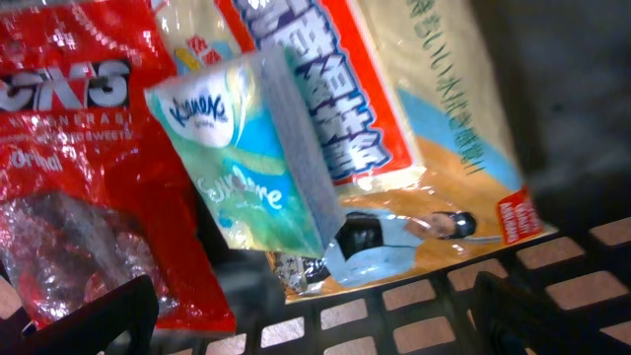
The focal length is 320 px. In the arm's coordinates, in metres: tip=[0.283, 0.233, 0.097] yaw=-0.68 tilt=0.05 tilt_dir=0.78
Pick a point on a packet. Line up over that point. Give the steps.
Packet: at (229, 109)
Going straight down, the gripper lands at: (314, 237)
Error right in the picture ≈ -0.028 m
Error up in the picture ≈ 0.048 m
Picture right, in the arm's axes = (cos(yaw), sin(yaw)) = (cos(-0.68), sin(-0.68)) = (0.778, -0.629)
Picture up, in the arm's axes = (-sin(yaw), cos(yaw)) = (0.629, 0.778)
Move = error right × picture right + error up × picture up = -0.028 × (0.778, -0.629) + 0.048 × (0.629, 0.778) = (0.008, 0.055) m
Target = tip + move = (0.283, 0.233) + (0.008, 0.055) = (0.291, 0.288) m
Distance to move = √(0.008² + 0.055²) = 0.056 m
Lined up before moving (within 0.02 m)? 0.056 ≥ 0.02, so no
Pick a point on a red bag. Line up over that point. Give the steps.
Red bag: at (97, 207)
Going straight down, the gripper lands at: (314, 237)
Error right in the picture ≈ -0.097 m
Error up in the picture ≈ 0.000 m
Picture right, in the arm's axes = (cos(yaw), sin(yaw)) = (cos(-0.68), sin(-0.68)) = (0.778, -0.629)
Picture up, in the arm's axes = (-sin(yaw), cos(yaw)) = (0.629, 0.778)
Move = error right × picture right + error up × picture up = -0.097 × (0.778, -0.629) + 0.000 × (0.629, 0.778) = (-0.075, 0.061) m
Target = tip + move = (0.283, 0.233) + (-0.075, 0.061) = (0.208, 0.294) m
Distance to move = √((-0.075)² + 0.061²) = 0.097 m
Lined up before moving (within 0.02 m)? 0.097 ≥ 0.02, so no
